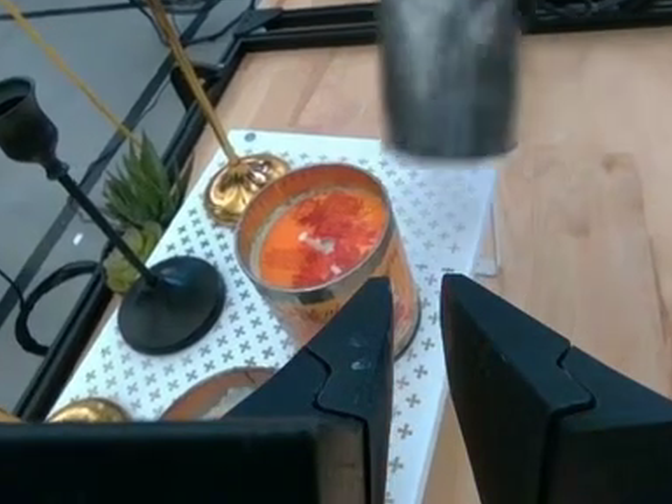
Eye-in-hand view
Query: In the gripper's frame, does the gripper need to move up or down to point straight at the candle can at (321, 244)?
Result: down
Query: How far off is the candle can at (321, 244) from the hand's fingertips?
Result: 161 millimeters
